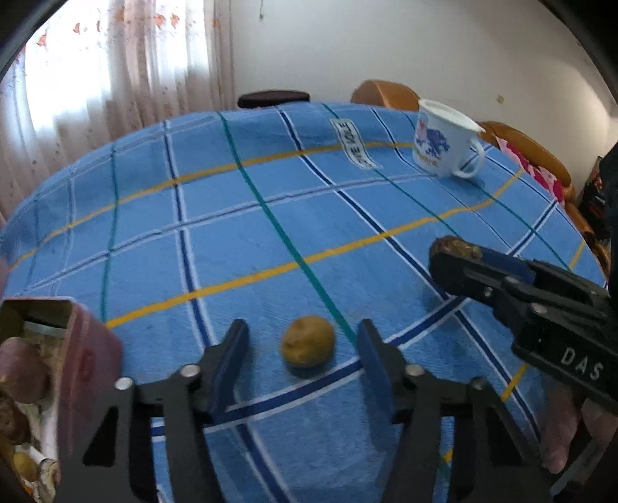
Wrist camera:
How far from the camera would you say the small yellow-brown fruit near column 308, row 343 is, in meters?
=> around 0.110 m
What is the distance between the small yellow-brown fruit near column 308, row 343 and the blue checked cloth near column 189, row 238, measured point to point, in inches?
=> around 5.2 in
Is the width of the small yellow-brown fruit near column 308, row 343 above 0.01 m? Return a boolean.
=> true
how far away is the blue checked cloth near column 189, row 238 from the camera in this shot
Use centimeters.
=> around 17.8 cm
